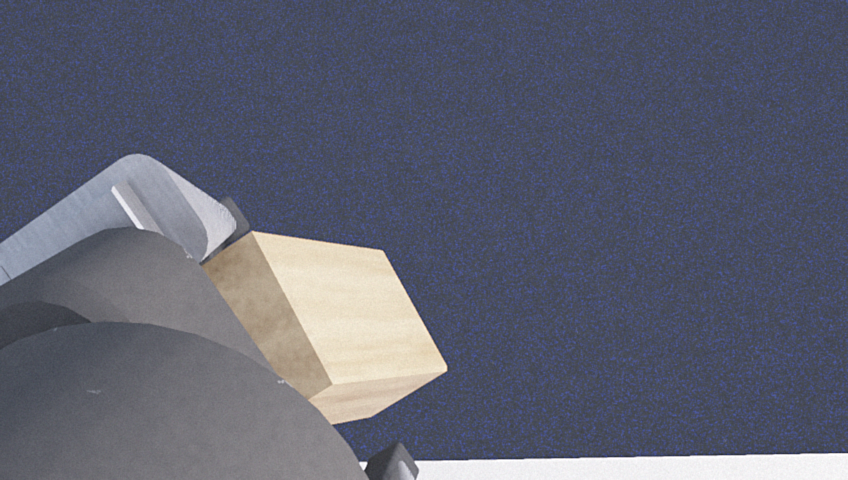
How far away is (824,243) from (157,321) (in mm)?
1723

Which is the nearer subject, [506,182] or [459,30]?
[506,182]

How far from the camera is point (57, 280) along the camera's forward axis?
170 millimetres

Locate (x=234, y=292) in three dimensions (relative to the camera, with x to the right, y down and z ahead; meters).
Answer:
(-0.036, 0.010, 0.244)

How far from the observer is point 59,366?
14.7cm

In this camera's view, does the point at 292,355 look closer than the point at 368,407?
Yes

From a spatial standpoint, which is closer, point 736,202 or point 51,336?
point 51,336

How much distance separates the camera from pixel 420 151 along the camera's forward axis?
190.1 cm

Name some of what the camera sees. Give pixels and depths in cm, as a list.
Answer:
- block (328, 321): 25.0 cm

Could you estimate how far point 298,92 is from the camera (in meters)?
1.975

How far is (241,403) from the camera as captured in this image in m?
0.151

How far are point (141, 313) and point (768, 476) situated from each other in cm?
29.8

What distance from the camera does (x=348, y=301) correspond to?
26.6 cm

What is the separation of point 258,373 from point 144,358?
15mm

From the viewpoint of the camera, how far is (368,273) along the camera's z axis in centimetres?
28.8

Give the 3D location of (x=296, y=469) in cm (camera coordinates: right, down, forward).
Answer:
(-1.4, 2.6, 14.7)

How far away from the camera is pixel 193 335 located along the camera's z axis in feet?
0.532

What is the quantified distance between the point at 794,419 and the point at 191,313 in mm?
1533
